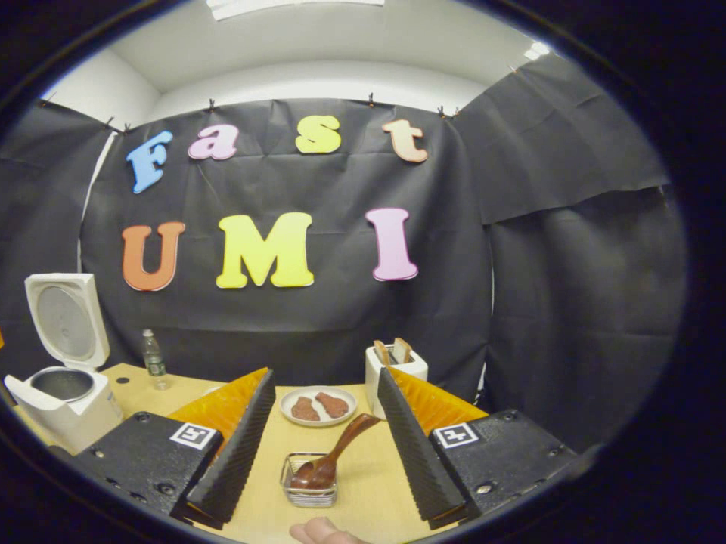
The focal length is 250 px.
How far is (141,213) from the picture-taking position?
646 millimetres

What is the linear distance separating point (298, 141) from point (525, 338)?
127.5cm

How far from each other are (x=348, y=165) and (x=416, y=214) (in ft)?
1.172

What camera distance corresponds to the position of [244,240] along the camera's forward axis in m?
0.792

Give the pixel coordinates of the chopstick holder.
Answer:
(310, 492)

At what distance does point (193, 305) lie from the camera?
0.711 m

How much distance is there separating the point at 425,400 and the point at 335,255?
761 millimetres

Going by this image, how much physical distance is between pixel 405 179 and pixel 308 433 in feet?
3.404

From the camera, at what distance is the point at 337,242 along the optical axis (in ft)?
2.802

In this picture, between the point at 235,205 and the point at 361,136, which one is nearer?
the point at 235,205

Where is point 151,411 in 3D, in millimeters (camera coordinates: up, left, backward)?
(-422, 527, -339)

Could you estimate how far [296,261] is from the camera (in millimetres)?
822

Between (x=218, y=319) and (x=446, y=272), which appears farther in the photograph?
(x=446, y=272)

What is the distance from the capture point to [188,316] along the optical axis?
698 millimetres

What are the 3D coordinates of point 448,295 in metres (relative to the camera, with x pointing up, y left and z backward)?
(-0.098, -0.335, -0.897)

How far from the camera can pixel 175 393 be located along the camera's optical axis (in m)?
0.478

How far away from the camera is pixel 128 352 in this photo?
0.560 metres

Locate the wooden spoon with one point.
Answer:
(335, 455)

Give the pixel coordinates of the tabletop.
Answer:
(361, 484)

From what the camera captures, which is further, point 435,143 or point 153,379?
point 435,143
